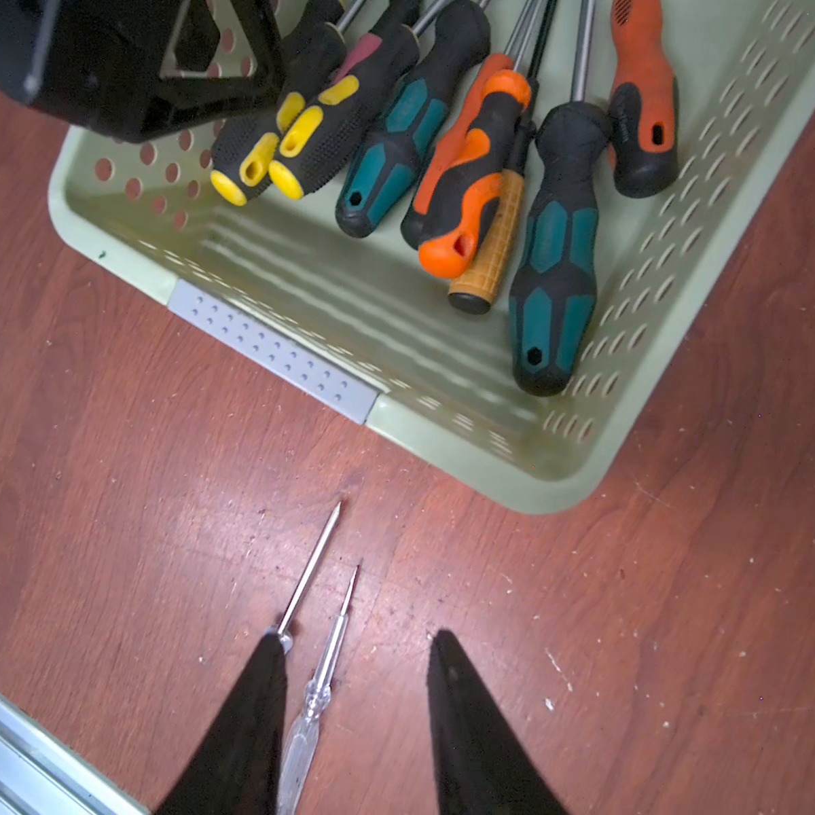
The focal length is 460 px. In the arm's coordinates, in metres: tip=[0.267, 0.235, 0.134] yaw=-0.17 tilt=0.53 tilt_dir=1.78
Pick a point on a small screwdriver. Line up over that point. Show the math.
Small screwdriver: at (643, 100)
Going straight down, the gripper lands at: (423, 525)
Error right in the image ≈ 0.087 m
Error up in the image ≈ 0.163 m
Image right, in the arm's axes = (cos(yaw), sin(yaw)) = (cos(-0.17), sin(-0.17)) = (0.986, -0.169)
Image up, in the arm's axes = (-sin(yaw), cos(yaw)) = (0.169, 0.986)
Move = error right * image right + error up * image up = 0.087 * (0.986, -0.169) + 0.163 * (0.169, 0.986) = (0.113, 0.146) m
New position = tip + move = (0.267, 0.235) + (0.113, 0.146) = (0.380, 0.381) m
Distance to move = sqrt(0.113^2 + 0.146^2) = 0.185 m
Lined up before moving (within 0.02 m)? 0.185 >= 0.02, so no
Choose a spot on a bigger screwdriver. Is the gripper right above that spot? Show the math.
Bigger screwdriver: at (322, 140)
Going straight down, the gripper lands at: (423, 525)
Error right in the image ≈ -0.038 m
Error up in the image ≈ 0.153 m
Image right, in the arm's axes = (cos(yaw), sin(yaw)) = (cos(-0.17), sin(-0.17)) = (0.986, -0.169)
Image up, in the arm's axes = (-sin(yaw), cos(yaw)) = (0.169, 0.986)
Move = error right * image right + error up * image up = -0.038 * (0.986, -0.169) + 0.153 * (0.169, 0.986) = (-0.012, 0.157) m
New position = tip + move = (0.267, 0.235) + (-0.012, 0.157) = (0.255, 0.392) m
Distance to move = sqrt((-0.012)^2 + 0.157^2) = 0.157 m
Lined up (within 0.02 m)? 0.157 >= 0.02, so no
